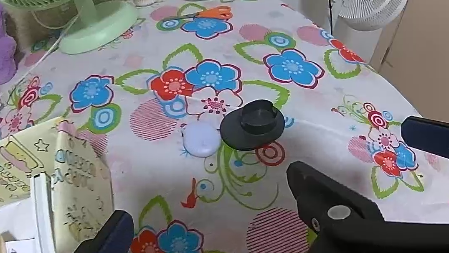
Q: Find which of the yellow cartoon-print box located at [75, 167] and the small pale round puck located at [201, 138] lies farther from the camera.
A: small pale round puck
